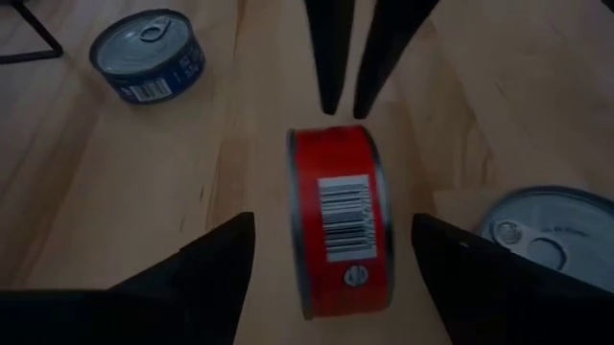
Is the breadth of the red-labelled tin smaller than 0.017m? True or false? Answer: False
Need the red-labelled tin's length. (Unit: metres) Answer: Around 0.072m
How far back from the lens is the red-labelled tin in metres? Answer: Around 0.105m
